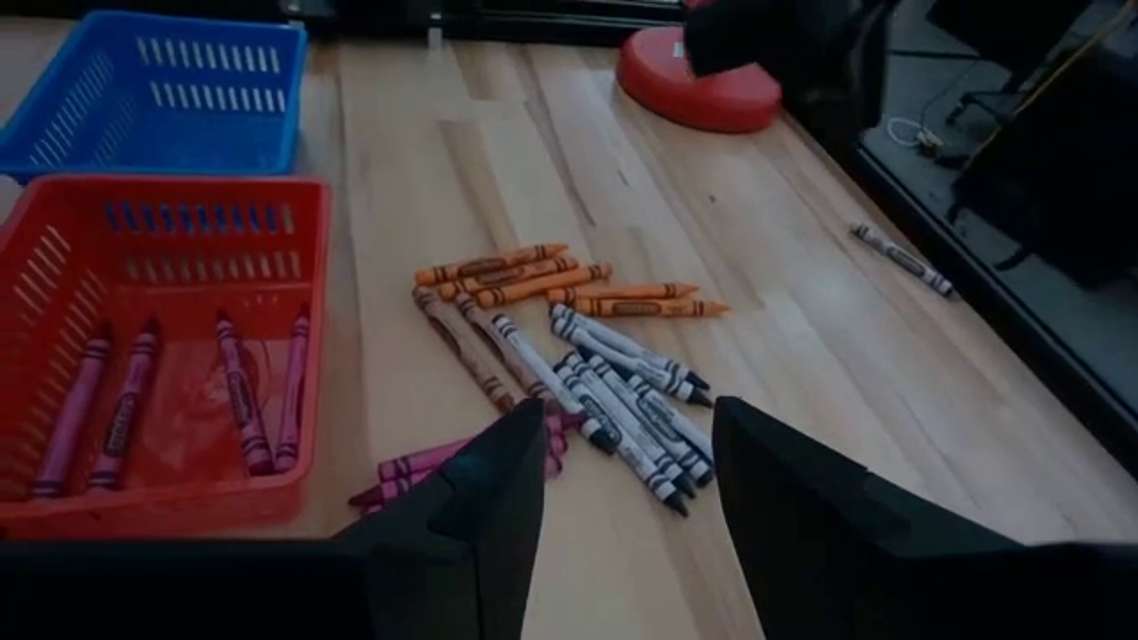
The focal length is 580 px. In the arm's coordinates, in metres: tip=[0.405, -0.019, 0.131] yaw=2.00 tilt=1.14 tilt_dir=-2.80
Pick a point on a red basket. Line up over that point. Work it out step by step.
Red basket: at (128, 248)
Spot straight below the gripper: (538, 637)
Error right in the picture ~ -0.198 m
Error up in the picture ~ 0.140 m
Picture right, in the arm's axes = (cos(yaw), sin(yaw)) = (cos(2.00), sin(2.00)) = (-0.416, 0.909)
Picture up, in the arm's axes = (-sin(yaw), cos(yaw)) = (-0.909, -0.416)
Move = error right * picture right + error up * picture up = -0.198 * (-0.416, 0.909) + 0.140 * (-0.909, -0.416) = (-0.045, -0.238) m
Target = tip + move = (0.405, -0.019) + (-0.045, -0.238) = (0.360, -0.257) m
Length of the move = sqrt((-0.045)**2 + (-0.238)**2) = 0.242 m
Lined up to begin with (within 0.02 m)? 0.242 >= 0.02, so no
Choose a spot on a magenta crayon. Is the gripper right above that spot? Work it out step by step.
Magenta crayon: at (96, 352)
Spot straight below the gripper: (538, 637)
Error right in the picture ~ -0.192 m
Error up in the picture ~ 0.093 m
Picture right, in the arm's axes = (cos(yaw), sin(yaw)) = (cos(2.00), sin(2.00)) = (-0.416, 0.909)
Picture up, in the arm's axes = (-sin(yaw), cos(yaw)) = (-0.909, -0.416)
Move = error right * picture right + error up * picture up = -0.192 * (-0.416, 0.909) + 0.093 * (-0.909, -0.416) = (-0.005, -0.213) m
Target = tip + move = (0.405, -0.019) + (-0.005, -0.213) = (0.400, -0.232) m
Length of the move = sqrt((-0.005)**2 + (-0.213)**2) = 0.213 m
Lined up (within 0.02 m)? 0.213 >= 0.02, so no
